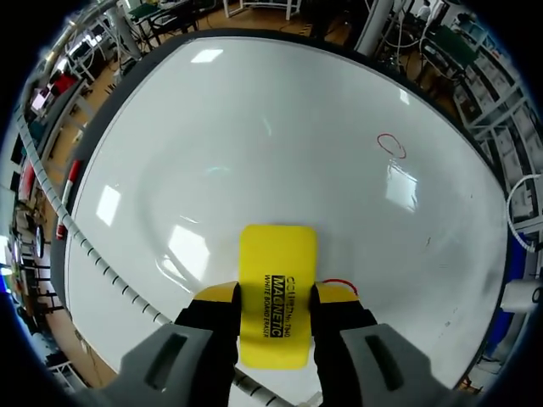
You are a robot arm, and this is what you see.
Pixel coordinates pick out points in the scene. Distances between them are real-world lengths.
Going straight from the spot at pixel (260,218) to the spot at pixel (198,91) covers 0.171 m.
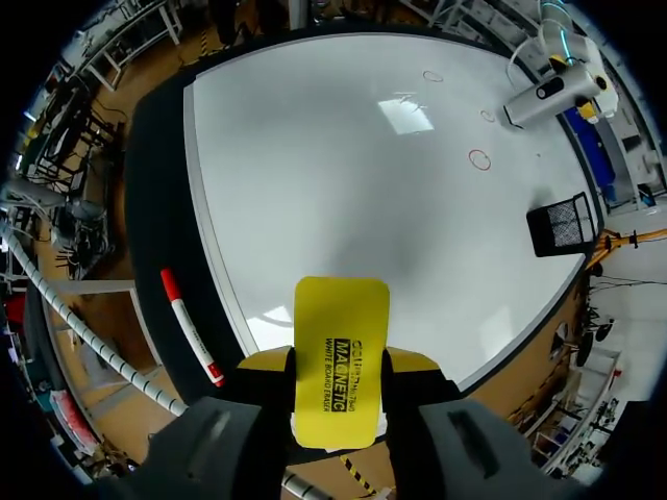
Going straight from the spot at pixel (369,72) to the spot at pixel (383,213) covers 0.223 m.
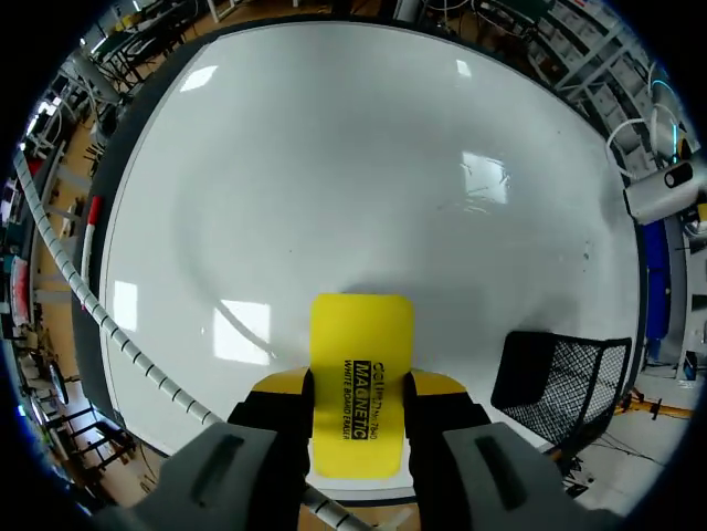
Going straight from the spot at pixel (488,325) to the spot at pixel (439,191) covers 0.114 m.
